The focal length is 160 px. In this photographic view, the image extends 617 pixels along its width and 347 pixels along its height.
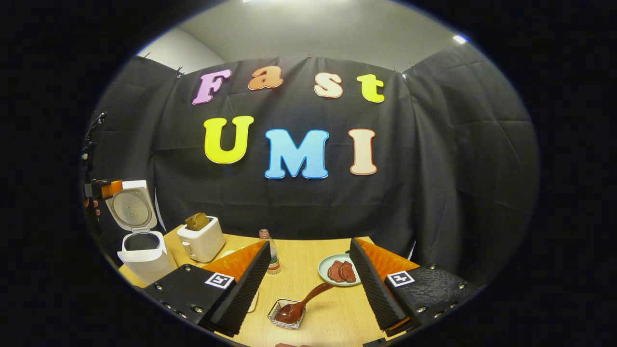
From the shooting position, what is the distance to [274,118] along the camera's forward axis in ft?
2.69

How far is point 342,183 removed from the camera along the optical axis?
2.800 feet

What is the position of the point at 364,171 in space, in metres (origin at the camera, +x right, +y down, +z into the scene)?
(0.314, -0.027, 0.856)

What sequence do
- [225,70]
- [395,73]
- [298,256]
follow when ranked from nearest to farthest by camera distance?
[298,256] < [225,70] < [395,73]

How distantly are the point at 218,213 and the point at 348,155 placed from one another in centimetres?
86.1

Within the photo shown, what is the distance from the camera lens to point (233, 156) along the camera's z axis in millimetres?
792

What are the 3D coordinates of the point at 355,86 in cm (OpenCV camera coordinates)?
(31.3, -70.2, 88.4)

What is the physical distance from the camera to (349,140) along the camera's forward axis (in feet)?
2.84

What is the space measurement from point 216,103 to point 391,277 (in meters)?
1.12

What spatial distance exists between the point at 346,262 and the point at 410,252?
25.35 inches

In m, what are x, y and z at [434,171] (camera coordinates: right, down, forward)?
(0.727, -0.028, 0.698)

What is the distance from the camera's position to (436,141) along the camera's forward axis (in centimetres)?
69.3

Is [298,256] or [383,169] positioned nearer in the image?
[298,256]

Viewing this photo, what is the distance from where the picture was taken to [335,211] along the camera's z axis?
84.9 centimetres

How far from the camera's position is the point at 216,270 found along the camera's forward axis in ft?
0.24

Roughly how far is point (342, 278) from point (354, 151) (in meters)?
0.73

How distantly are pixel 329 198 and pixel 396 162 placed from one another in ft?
1.65

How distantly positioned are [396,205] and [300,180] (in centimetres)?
60.8

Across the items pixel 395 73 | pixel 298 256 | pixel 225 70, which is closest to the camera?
pixel 298 256

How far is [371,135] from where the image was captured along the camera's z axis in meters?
0.87

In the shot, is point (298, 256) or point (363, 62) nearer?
point (298, 256)

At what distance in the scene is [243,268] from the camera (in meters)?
0.08

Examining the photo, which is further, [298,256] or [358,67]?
[358,67]
